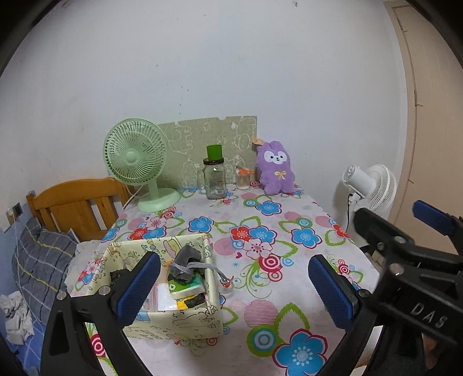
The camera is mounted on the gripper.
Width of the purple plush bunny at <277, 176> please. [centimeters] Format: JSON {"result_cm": 11.7}
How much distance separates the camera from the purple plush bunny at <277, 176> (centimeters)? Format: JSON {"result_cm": 62.3}
